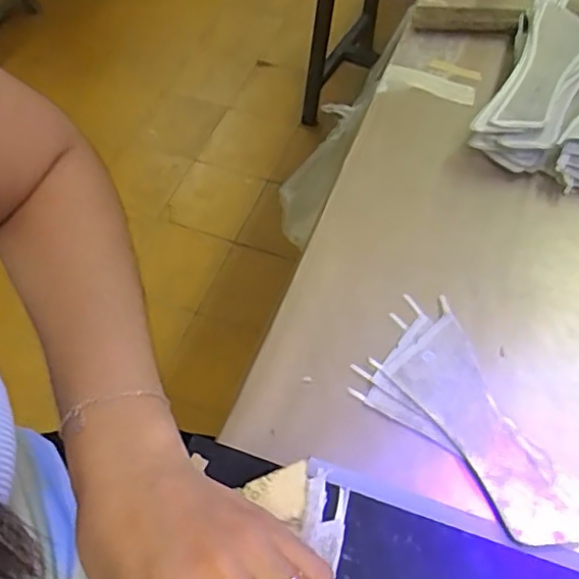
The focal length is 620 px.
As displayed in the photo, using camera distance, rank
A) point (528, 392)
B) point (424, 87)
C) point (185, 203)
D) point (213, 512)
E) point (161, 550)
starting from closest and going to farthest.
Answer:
1. point (161, 550)
2. point (213, 512)
3. point (528, 392)
4. point (424, 87)
5. point (185, 203)

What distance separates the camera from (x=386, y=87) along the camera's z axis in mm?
584

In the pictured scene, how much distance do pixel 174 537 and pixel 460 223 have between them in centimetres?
35.3

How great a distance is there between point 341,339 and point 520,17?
1.202ft

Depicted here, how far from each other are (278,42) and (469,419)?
5.107 ft

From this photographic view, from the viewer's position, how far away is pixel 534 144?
0.50m

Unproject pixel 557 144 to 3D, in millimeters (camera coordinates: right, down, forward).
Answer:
(208, -110, 498)

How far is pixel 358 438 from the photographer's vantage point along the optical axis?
0.39 m

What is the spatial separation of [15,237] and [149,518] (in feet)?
0.58

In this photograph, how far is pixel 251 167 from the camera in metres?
1.53

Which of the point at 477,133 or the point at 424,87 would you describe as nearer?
the point at 477,133

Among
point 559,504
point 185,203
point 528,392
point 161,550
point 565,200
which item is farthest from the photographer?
point 185,203

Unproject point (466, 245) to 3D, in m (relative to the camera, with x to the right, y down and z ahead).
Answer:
(0.135, -0.032, 0.482)

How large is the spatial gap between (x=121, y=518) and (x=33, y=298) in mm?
143

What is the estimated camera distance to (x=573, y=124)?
50.8 centimetres

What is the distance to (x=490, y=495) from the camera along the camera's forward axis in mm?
363

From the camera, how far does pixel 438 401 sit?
40.0cm

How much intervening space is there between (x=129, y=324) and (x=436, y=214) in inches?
11.18

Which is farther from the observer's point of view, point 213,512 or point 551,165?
point 551,165

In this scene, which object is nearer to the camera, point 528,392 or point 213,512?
point 213,512

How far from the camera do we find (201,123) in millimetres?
1605

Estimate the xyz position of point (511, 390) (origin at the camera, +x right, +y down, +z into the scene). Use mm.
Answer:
(146, 68, 405)

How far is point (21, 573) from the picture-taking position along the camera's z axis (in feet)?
0.65
